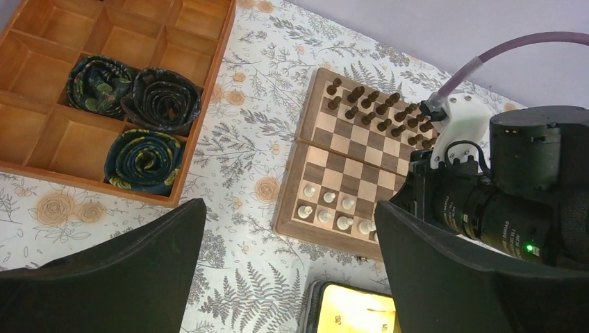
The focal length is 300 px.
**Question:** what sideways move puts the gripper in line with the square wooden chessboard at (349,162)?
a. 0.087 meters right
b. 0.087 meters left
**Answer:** a.

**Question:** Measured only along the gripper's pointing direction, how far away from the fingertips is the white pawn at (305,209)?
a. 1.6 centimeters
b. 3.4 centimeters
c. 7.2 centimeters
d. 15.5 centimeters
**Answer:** d.

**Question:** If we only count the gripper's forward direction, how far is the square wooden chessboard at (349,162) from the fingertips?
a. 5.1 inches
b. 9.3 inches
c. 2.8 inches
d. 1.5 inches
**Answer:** b.

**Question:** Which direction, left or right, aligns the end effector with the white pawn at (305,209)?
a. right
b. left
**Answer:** a.

